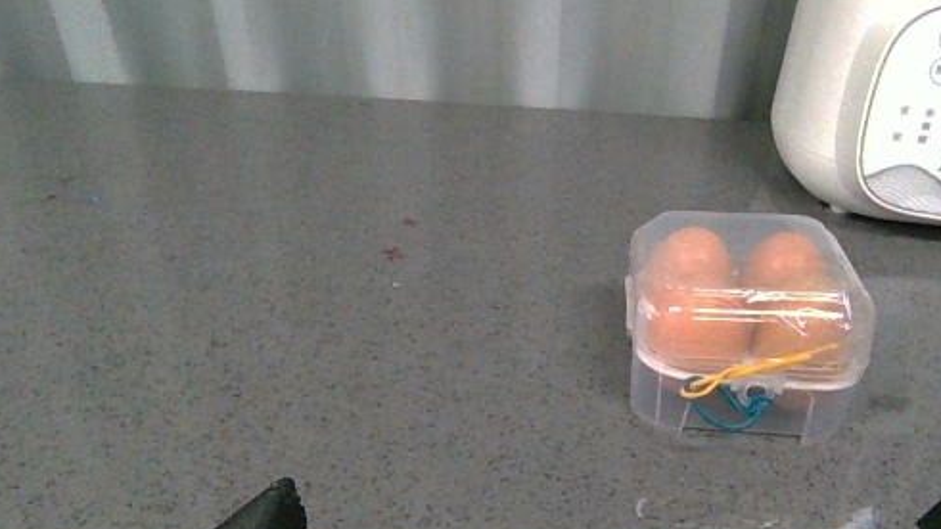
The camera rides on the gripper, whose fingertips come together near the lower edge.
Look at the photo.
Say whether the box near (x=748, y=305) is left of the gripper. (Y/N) N.
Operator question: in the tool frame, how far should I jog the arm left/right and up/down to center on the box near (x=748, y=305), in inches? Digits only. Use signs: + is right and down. [2.9, 2.8]
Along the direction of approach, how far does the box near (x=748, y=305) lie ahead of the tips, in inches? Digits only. 7.9
